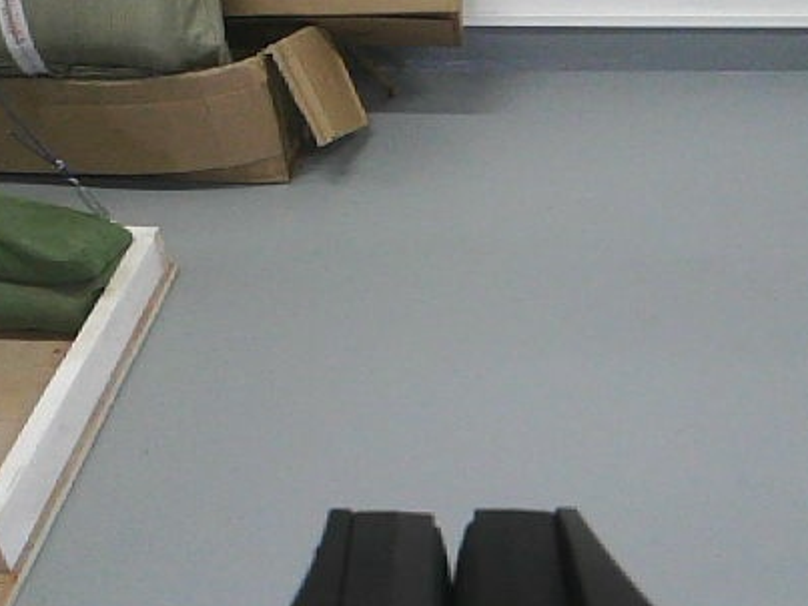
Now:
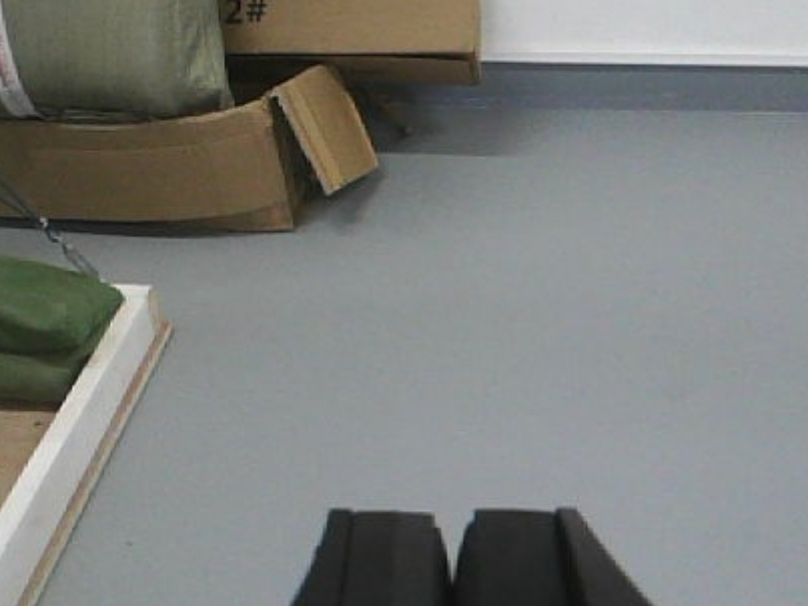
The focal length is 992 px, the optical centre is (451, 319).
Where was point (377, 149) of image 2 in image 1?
[366, 108]
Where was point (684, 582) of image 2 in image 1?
[651, 474]
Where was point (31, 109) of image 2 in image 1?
[41, 66]
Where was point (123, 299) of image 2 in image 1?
[133, 239]
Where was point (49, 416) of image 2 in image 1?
[66, 343]
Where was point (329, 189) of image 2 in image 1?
[322, 142]
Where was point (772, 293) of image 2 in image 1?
[736, 231]
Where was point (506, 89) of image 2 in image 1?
[488, 52]
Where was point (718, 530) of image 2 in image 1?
[682, 431]
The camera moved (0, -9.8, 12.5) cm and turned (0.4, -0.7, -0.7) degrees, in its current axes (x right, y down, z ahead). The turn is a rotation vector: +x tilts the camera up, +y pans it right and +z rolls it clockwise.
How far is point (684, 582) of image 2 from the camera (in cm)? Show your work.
In image 1: (651, 474)
Lens distortion: small
Without the rotation = (651, 474) rotated by (-0.4, 0.7, 0.7) degrees = (662, 484)
Disparity in y = 484 - 582 = -98 px
Pixels from centre = 484 - 319 = 165 px
Depth = (focal length * move down - pixels from centre * move ahead) / disparity = (992 * (-9.8) - 165 * 12.5) / (-98) = (-9721.6 - 2062.5) / (-98) = -11784.1 / (-98) = 120.2 cm
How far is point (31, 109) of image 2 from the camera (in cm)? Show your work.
In image 1: (41, 66)
Lens distortion: small
Without the rotation = (41, 66) rotated by (-0.4, 0.7, 0.7) degrees = (59, 70)
Disparity in y = 70 - 109 = -39 px
Pixels from centre = 70 - 319 = -249 px
Depth = (focal length * move down - pixels from centre * move ahead) / disparity = (992 * (-9.8) - (-249) * 12.5) / (-39) = (-9721.6 - (-3112.5)) / (-39) = -6609.1 / (-39) = 169.5 cm
